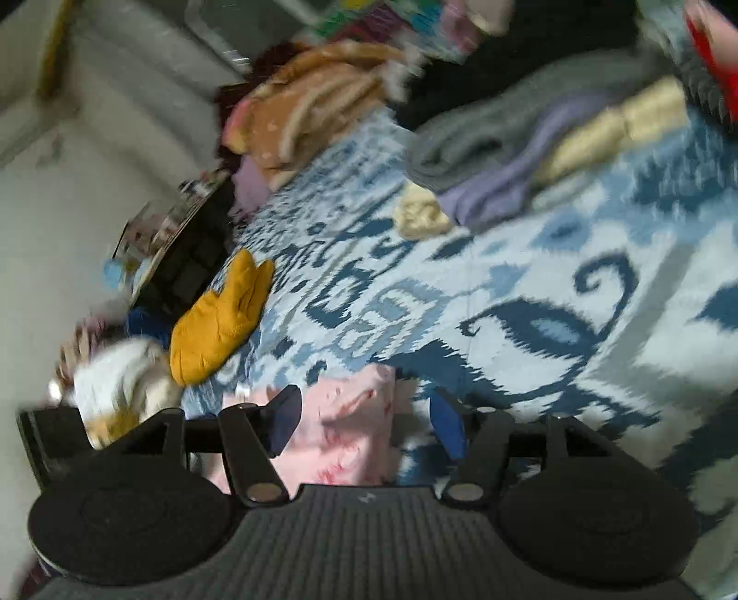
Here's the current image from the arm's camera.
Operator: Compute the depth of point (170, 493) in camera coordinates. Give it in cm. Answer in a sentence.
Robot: Point (170, 493) has a depth from the camera of 4.7 centimetres.
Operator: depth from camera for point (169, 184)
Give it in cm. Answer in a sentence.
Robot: Point (169, 184) is at a depth of 195.8 centimetres.
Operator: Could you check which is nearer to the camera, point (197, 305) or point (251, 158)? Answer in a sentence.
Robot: Of point (197, 305) and point (251, 158), the one in front from the camera's view is point (197, 305).
